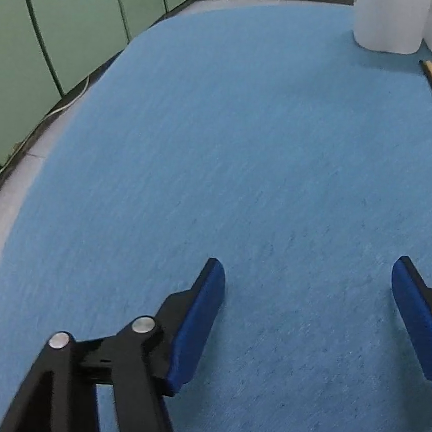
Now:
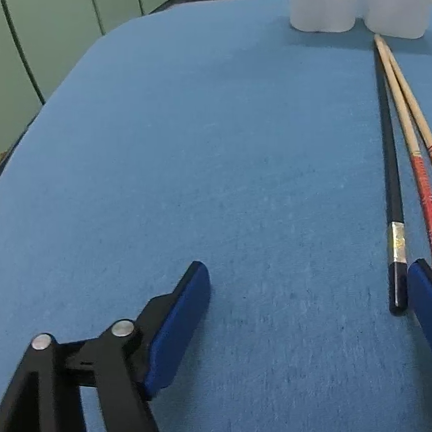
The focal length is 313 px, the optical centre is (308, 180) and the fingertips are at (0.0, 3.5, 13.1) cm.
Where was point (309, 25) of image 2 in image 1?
[376, 44]
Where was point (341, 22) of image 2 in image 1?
[408, 43]
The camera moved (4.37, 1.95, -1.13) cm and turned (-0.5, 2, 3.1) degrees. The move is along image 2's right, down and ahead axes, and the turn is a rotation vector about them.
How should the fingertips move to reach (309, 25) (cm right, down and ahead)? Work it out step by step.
Same point in image 1: (376, 44)
Lens distortion: too large to triangulate
Depth ≈ 27.5 cm
Right of the camera ≈ 0.1 cm
Down from the camera ≈ -14.9 cm
Offset = (right, down, depth) − fingertips = (0.1, -14.9, 27.5) − (0.0, 3.5, 13.1) = (0.1, -18.4, 14.4) cm
Would the fingertips close on that exact spot? no
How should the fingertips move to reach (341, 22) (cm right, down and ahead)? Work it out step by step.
Same point in image 1: (408, 43)
Lens distortion: too large to triangulate
Depth ≈ 27.3 cm
Right of the camera ≈ 3.2 cm
Down from the camera ≈ -15.2 cm
Offset = (right, down, depth) − fingertips = (3.2, -15.2, 27.3) − (0.0, 3.5, 13.1) = (3.2, -18.7, 14.2) cm
Would the fingertips close on that exact spot? no
